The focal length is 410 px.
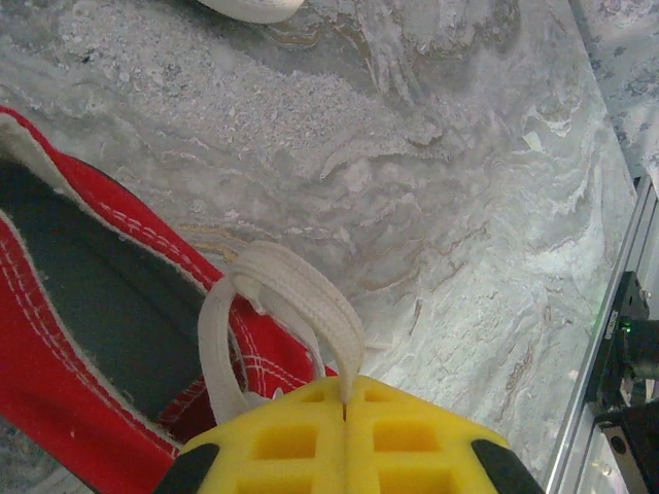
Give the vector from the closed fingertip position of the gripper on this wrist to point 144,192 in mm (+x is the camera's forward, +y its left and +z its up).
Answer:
(67, 77, 57)

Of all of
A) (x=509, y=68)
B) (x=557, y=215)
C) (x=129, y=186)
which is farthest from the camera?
(x=557, y=215)

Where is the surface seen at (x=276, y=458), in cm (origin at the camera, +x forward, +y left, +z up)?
(7.1, 1.0, -3.7)

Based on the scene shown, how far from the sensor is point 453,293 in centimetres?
27.5

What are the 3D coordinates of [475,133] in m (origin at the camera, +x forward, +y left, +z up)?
(0.316, -0.110, 0.090)

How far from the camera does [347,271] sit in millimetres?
219

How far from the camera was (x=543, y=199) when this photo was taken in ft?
1.235

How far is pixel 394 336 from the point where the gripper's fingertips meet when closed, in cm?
14.8

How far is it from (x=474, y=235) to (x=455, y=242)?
0.079 feet

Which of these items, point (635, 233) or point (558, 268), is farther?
point (635, 233)

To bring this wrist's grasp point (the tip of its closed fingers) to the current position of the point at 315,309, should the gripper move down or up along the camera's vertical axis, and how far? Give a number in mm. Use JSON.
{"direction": "up", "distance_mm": 24}

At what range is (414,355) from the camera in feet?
0.802

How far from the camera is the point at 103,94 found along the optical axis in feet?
0.506

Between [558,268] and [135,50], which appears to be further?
[558,268]

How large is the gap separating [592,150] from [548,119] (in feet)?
0.367

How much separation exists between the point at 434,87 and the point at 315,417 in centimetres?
27.2

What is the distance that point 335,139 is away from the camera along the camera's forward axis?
225mm

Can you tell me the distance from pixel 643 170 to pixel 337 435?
72.9 cm

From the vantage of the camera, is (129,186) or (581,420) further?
(581,420)

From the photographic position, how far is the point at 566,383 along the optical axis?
365mm

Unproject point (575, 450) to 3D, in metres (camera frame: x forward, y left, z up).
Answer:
(0.359, -0.216, -0.182)

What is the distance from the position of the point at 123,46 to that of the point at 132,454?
0.150m

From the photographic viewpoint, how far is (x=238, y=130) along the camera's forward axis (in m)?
0.189

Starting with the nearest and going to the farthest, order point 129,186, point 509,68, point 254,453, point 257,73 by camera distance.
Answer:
point 254,453, point 129,186, point 257,73, point 509,68

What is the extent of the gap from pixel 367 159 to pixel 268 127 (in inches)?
2.58

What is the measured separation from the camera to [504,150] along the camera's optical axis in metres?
0.342

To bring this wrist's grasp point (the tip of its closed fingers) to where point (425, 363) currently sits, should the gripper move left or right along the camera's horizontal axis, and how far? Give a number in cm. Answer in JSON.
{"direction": "right", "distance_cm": 5.5}
